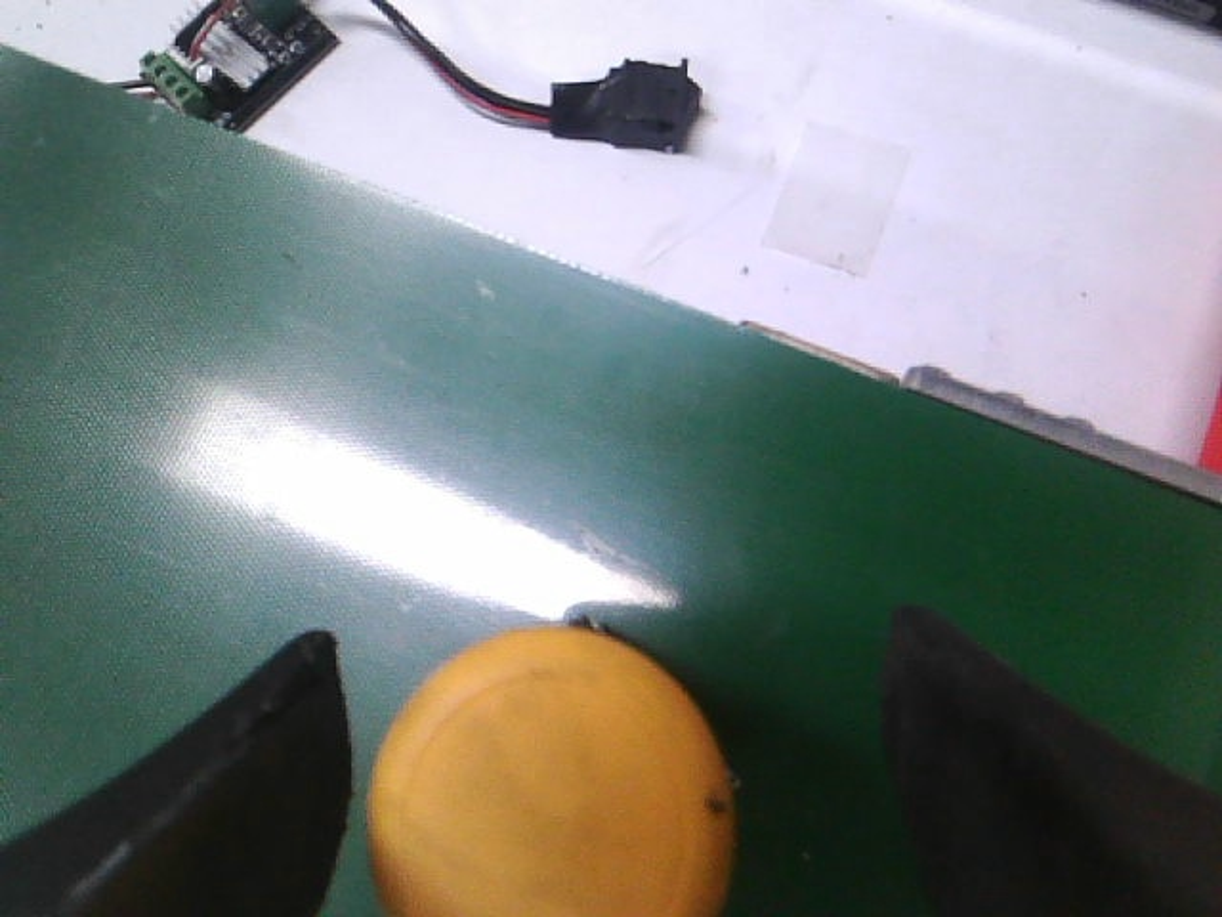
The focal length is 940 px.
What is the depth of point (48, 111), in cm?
20.0
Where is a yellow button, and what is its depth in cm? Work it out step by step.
Position in the image: (554, 782)
Endpoints: (375, 771), (726, 771)
Span in the image = 726 - 375 = 351 px
Real span: about 4.5 cm
Depth = focal length * real span / span in the image = 940 * 4.5 / 351 = 12.1 cm
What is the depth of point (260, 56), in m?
0.276
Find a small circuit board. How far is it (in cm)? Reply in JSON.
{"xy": [239, 52], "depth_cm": 27.5}
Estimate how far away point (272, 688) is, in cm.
9.6
